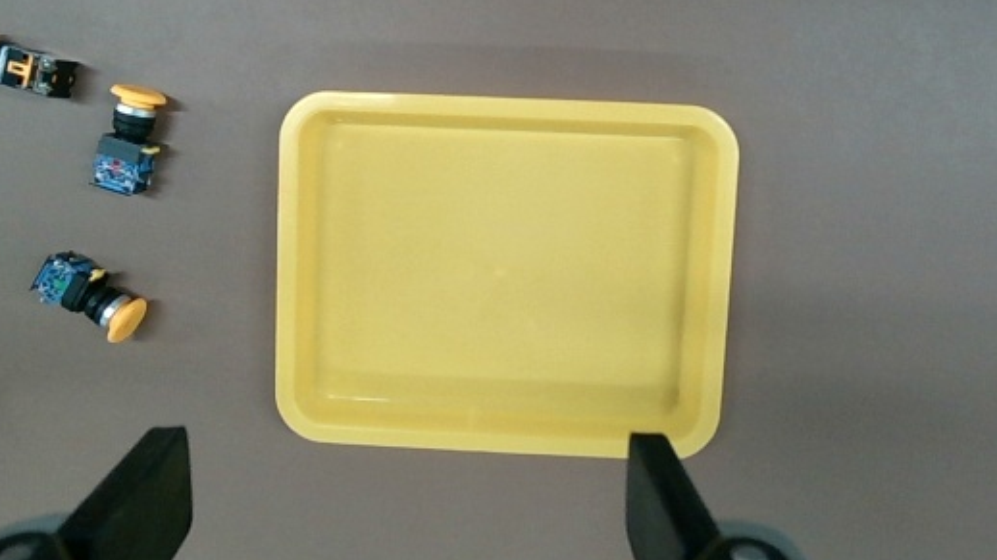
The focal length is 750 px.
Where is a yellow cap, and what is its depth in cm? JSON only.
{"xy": [129, 312], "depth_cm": 56.1}
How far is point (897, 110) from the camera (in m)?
0.55
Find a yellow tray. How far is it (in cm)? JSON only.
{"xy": [507, 268], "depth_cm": 57.5}
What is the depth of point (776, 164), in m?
0.56
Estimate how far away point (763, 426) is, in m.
0.58
